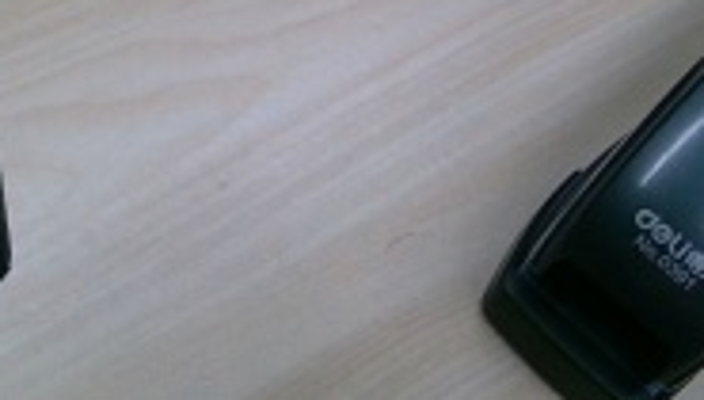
- How far off is pixel (104,329) from whoever took this picture (cm)? Roughly is fine. Tell me briefly.
- Along the camera's viewing axis, pixel (104,329) is 20 centimetres out.
- Out of pixel (618,299) and pixel (241,59), which is closer in? Tell me briefly.
- Of pixel (618,299) and pixel (241,59), the one in front from the camera's view is pixel (618,299).
- Is pixel (100,260) less than 30 centimetres from the camera? Reply YES or NO.
- YES
- Estimate how far from the lens pixel (527,371) is. Answer in cm. Roughly is fine. Tell me briefly.
- The camera sees pixel (527,371) at a depth of 21 centimetres.
- What's the depth of pixel (565,356) in this frame (cm)? Roughly is fine. Tell me briefly.
- In camera coordinates, pixel (565,356) has a depth of 19 centimetres.
- Any idea how far pixel (100,260) is from pixel (618,299) (cm)? Roughly is fine. Tell me briefly.
- The real-world distance between pixel (100,260) and pixel (618,299) is approximately 12 centimetres.
